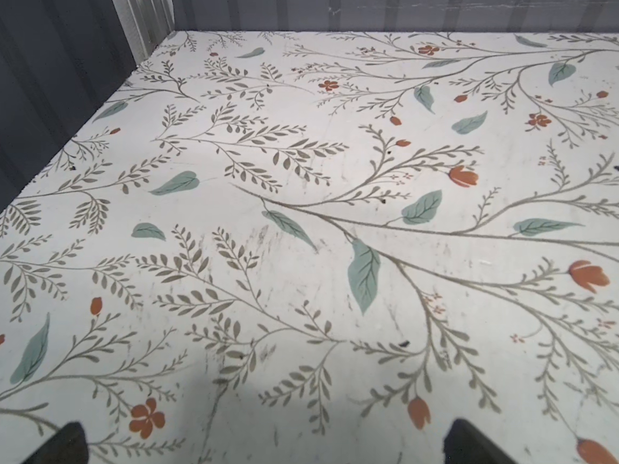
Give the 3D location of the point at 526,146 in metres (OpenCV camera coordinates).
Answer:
(0.129, -0.048, 0.238)

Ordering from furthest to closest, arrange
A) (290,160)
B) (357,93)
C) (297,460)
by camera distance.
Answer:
(357,93)
(290,160)
(297,460)

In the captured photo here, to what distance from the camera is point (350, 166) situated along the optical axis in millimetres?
233

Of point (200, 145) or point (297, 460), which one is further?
point (200, 145)

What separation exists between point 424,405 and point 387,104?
197mm

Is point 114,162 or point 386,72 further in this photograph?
point 386,72

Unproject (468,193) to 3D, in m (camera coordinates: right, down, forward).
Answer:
(0.087, -0.020, 0.215)

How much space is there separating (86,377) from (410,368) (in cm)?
14.1

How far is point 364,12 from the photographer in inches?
15.02

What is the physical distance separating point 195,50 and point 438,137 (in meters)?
0.245

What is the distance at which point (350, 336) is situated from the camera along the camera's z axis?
163 mm

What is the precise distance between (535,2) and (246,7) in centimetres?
27.6

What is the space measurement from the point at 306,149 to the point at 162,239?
0.110 metres

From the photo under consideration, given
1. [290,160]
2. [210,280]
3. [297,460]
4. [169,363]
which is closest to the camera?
[297,460]

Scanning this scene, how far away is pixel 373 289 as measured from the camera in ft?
0.584

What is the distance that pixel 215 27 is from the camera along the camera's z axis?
0.410 metres

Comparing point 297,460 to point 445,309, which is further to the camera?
point 445,309

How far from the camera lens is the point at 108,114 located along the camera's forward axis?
0.282 metres

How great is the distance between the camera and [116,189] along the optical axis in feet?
0.742

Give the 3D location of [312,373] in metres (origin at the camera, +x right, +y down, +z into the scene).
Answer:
(0.001, 0.056, 0.153)

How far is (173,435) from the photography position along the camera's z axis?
13.7 centimetres

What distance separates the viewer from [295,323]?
6.57 inches

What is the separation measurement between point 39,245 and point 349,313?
0.184 metres
